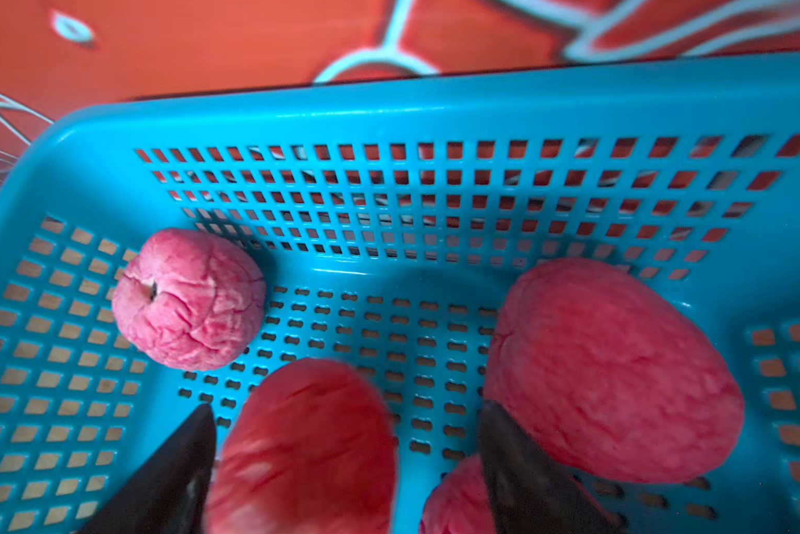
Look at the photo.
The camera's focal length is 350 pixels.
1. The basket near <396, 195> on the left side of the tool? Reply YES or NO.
NO
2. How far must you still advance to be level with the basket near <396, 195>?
80 millimetres
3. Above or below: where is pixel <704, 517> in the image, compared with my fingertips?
below
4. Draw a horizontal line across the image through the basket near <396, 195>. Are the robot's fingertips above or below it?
below
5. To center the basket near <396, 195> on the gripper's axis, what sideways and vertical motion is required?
right 20 millimetres and up 29 millimetres
